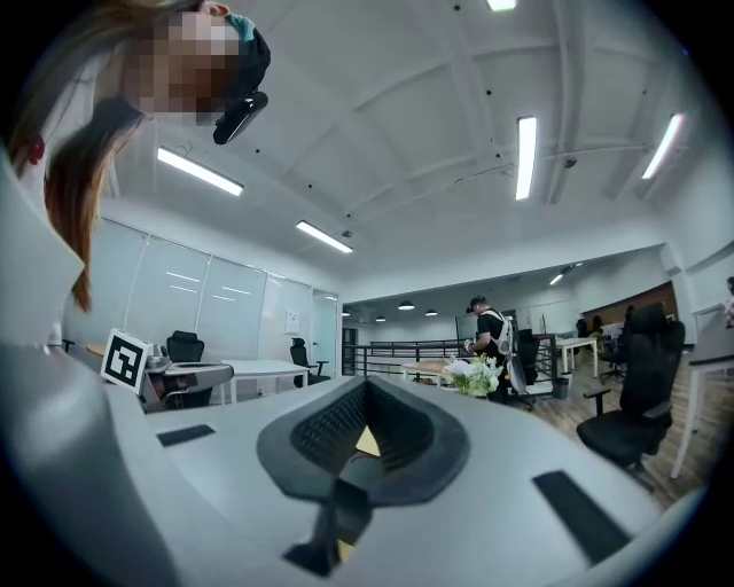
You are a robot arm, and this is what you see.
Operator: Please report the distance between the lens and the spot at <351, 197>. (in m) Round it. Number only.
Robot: 3.0
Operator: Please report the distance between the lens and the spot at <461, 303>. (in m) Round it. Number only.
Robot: 5.5
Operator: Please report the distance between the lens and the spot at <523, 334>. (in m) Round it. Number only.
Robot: 2.0
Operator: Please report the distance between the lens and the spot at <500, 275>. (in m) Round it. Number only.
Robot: 2.6
